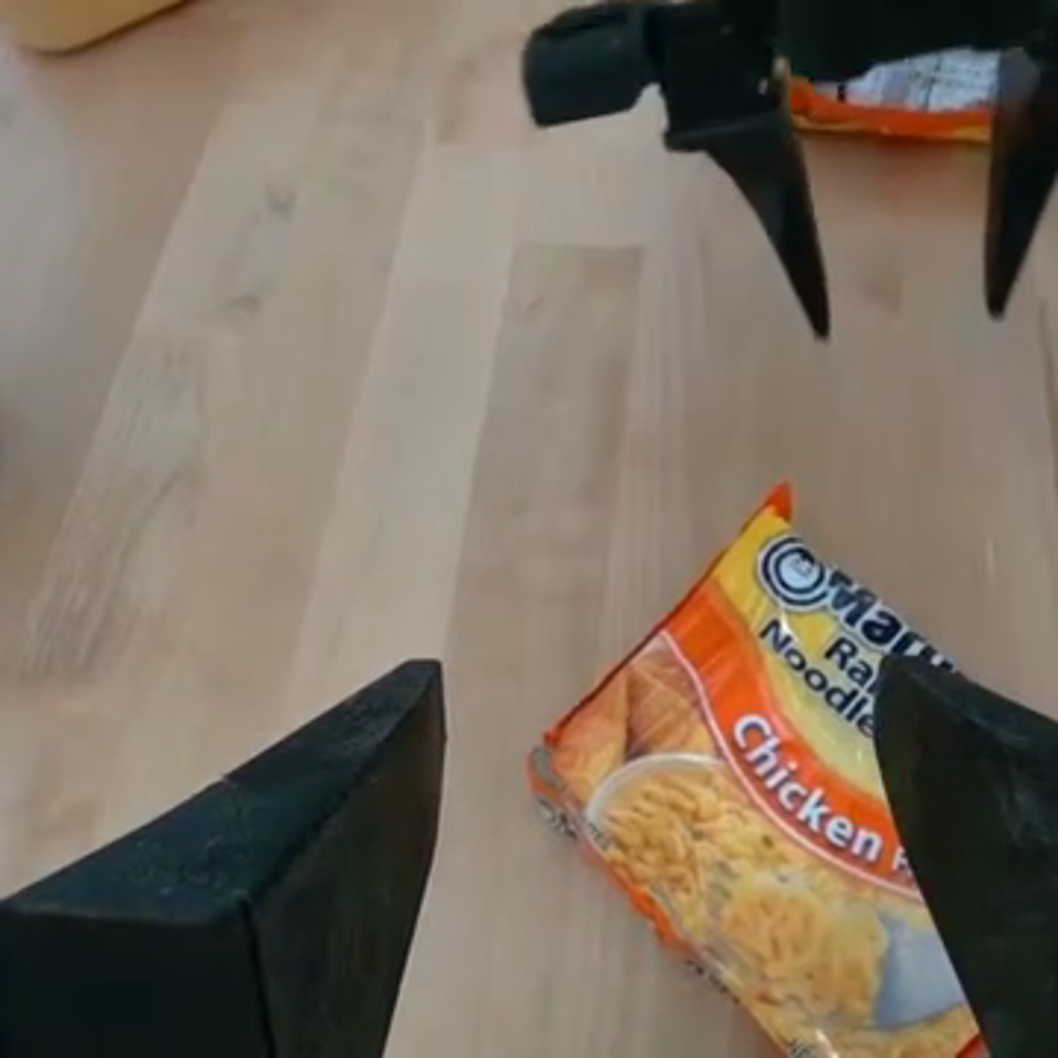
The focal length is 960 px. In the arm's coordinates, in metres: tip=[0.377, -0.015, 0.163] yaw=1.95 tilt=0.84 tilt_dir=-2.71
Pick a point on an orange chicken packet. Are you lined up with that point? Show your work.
Orange chicken packet: pixel (771, 809)
Spot straight below the gripper: (668, 884)
Offset right in the image ≈ 0.026 m
Offset up in the image ≈ 0.017 m
Image right, in the arm's axes = (cos(yaw), sin(yaw)) = (cos(1.95), sin(1.95)) = (-0.370, 0.929)
Image up, in the arm's axes = (-sin(yaw), cos(yaw)) = (-0.929, -0.370)
Move = offset right × image right + offset up × image up = 0.026 × (-0.370, 0.929) + 0.017 × (-0.929, -0.370) = (-0.025, 0.018) m
Target = tip + move = (0.377, -0.015) + (-0.025, 0.018) = (0.352, 0.003) m
Length of the move = √((-0.025)² + 0.018²) = 0.031 m
Lined up (within 0.02 m)? 0.031 ≥ 0.02, so no
